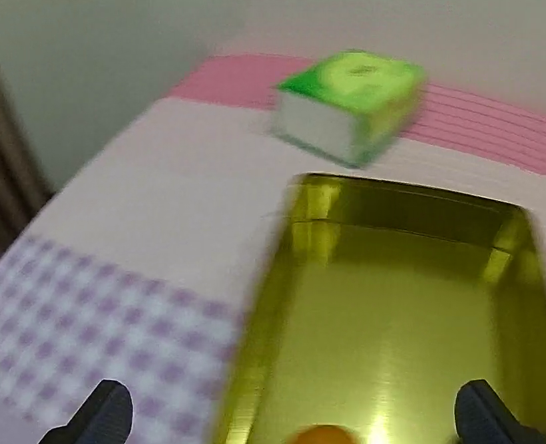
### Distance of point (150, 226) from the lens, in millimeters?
340

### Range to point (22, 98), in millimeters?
875

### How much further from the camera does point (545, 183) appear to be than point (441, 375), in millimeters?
122

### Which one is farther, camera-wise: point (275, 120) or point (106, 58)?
point (106, 58)

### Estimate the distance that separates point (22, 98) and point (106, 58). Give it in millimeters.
368

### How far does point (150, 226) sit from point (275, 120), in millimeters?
186

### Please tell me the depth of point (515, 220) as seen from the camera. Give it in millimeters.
262

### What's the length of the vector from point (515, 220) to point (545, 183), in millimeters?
136

